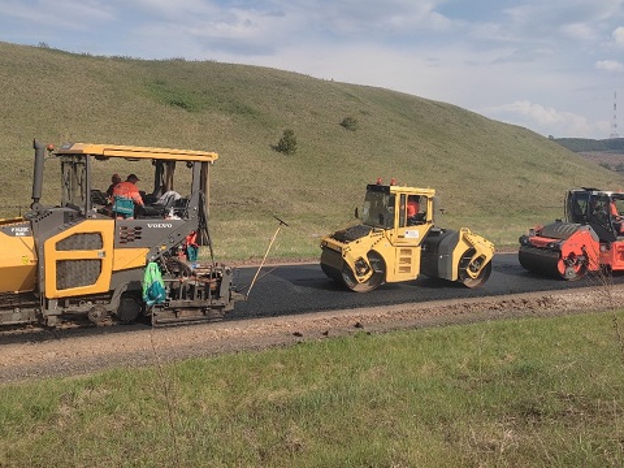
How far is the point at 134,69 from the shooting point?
55.7 m

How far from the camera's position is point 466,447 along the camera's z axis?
16.0 ft

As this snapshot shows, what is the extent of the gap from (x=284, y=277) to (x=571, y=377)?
849 centimetres

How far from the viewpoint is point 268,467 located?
15.2ft

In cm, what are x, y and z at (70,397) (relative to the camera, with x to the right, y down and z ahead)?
(-261, 177, 610)

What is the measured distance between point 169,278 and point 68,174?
2393 mm

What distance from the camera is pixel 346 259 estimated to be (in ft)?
41.5

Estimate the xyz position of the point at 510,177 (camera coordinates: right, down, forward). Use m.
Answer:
(17.48, -5.00, 51.76)

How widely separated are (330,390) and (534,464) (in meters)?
2.44

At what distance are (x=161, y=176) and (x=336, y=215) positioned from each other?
69.2ft

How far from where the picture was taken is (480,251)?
44.9ft

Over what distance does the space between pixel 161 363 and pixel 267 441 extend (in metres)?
2.84

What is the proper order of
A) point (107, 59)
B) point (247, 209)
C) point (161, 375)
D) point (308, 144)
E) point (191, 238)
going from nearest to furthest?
1. point (161, 375)
2. point (191, 238)
3. point (247, 209)
4. point (308, 144)
5. point (107, 59)

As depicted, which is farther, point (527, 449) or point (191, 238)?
point (191, 238)

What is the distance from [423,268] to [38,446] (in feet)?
34.2

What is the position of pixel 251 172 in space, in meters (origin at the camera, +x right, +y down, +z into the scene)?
(-3.92, -3.99, 36.97)

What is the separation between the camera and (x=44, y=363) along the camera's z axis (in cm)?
763

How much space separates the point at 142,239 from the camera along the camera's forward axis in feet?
30.7

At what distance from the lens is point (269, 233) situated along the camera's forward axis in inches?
979

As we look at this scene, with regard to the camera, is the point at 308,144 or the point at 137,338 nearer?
the point at 137,338

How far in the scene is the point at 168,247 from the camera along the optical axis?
9647 mm

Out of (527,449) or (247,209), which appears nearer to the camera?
(527,449)

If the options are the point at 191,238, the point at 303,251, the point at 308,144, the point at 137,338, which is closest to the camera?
the point at 137,338
